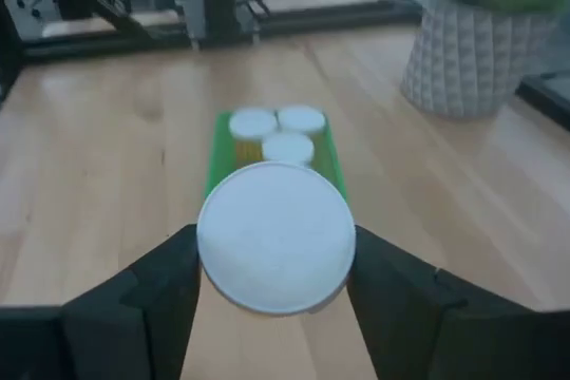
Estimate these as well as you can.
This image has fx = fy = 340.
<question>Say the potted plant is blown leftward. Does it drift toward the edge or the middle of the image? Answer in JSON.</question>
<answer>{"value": "the middle"}</answer>
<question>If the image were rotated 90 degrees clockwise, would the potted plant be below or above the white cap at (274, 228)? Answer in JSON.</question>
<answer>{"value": "below"}</answer>
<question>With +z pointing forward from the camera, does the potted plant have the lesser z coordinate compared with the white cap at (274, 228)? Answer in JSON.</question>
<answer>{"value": "no"}</answer>
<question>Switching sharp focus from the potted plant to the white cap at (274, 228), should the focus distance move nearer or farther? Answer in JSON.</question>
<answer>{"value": "nearer"}</answer>
